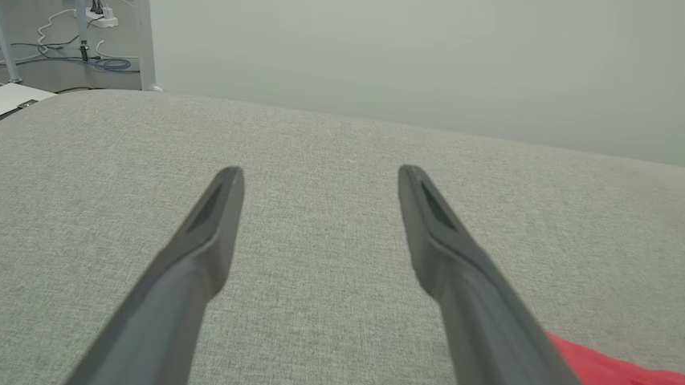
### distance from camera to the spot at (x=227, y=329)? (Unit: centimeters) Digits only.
22.7

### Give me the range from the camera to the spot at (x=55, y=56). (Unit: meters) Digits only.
1.309

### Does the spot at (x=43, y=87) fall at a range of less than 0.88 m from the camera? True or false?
false

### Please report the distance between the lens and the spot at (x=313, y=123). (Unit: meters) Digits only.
0.447

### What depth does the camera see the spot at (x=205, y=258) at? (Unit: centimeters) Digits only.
7.6

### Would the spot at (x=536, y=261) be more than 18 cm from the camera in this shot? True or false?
true

